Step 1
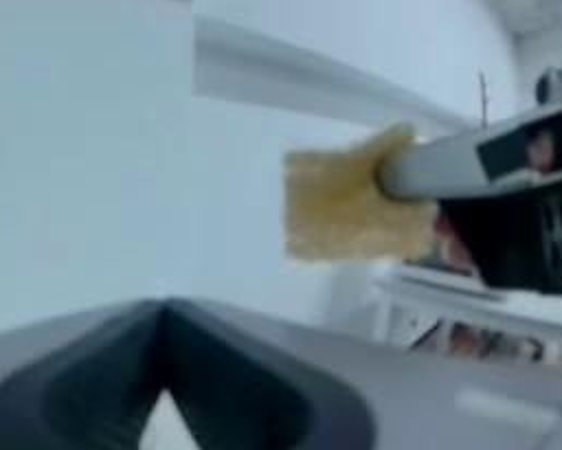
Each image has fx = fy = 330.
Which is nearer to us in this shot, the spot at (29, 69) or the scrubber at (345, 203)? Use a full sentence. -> Between the scrubber at (345, 203) and the spot at (29, 69), the nearer to the camera turns out to be the scrubber at (345, 203).
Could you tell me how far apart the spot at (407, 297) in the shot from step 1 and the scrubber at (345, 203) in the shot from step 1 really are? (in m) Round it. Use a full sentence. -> Between the spot at (407, 297) in the shot from step 1 and the scrubber at (345, 203) in the shot from step 1, the distance is 1.09 m.
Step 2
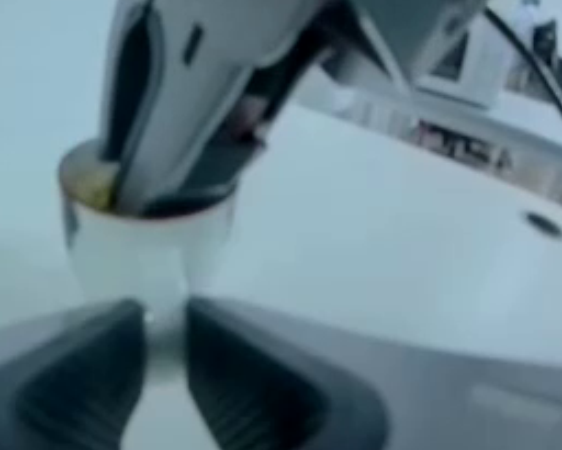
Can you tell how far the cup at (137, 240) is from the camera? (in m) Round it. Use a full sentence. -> Measured from the camera, the cup at (137, 240) is 0.11 m away.
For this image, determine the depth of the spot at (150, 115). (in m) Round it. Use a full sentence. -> The distance from the camera to the spot at (150, 115) is 0.10 m.
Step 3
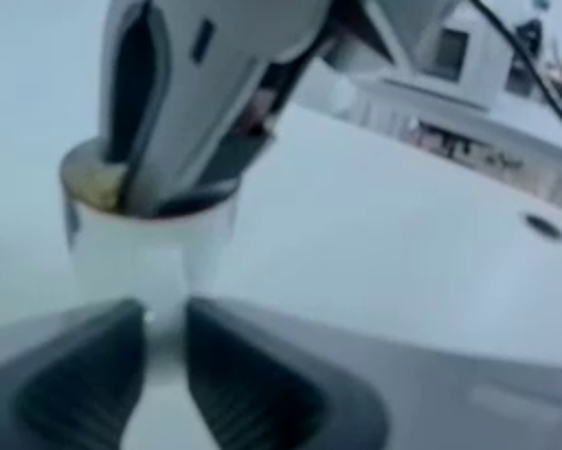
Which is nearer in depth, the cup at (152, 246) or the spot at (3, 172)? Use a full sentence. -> Of the cup at (152, 246) and the spot at (3, 172), the shallower in depth is the cup at (152, 246).
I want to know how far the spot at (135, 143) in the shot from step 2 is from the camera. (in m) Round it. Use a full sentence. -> The estimated depth of the spot at (135, 143) in the shot from step 2 from the camera is 0.11 m.
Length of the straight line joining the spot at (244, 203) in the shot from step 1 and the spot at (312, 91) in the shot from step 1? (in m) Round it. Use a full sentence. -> As the crow flies, the spot at (244, 203) in the shot from step 1 to the spot at (312, 91) in the shot from step 1 is 0.48 m.
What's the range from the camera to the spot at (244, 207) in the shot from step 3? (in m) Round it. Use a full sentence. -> The camera depth at the spot at (244, 207) in the shot from step 3 is 0.30 m.
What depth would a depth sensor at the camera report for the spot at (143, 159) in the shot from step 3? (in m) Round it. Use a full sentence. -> The spot at (143, 159) in the shot from step 3 lies at roughly 0.11 m from the camera.
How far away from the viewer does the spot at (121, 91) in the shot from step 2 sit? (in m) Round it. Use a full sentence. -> By my estimate, the spot at (121, 91) in the shot from step 2 is 0.12 m from the camera.
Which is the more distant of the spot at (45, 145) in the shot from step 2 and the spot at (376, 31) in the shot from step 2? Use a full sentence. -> Between the spot at (45, 145) in the shot from step 2 and the spot at (376, 31) in the shot from step 2, the object deeper in the scene is the spot at (45, 145) in the shot from step 2.
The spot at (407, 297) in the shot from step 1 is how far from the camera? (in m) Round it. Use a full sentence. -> Along the camera's viewing axis, the spot at (407, 297) in the shot from step 1 is 1.17 m out.
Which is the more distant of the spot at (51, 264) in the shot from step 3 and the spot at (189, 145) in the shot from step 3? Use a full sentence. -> When the spot at (51, 264) in the shot from step 3 and the spot at (189, 145) in the shot from step 3 are compared by camera distance, the farther is the spot at (51, 264) in the shot from step 3.
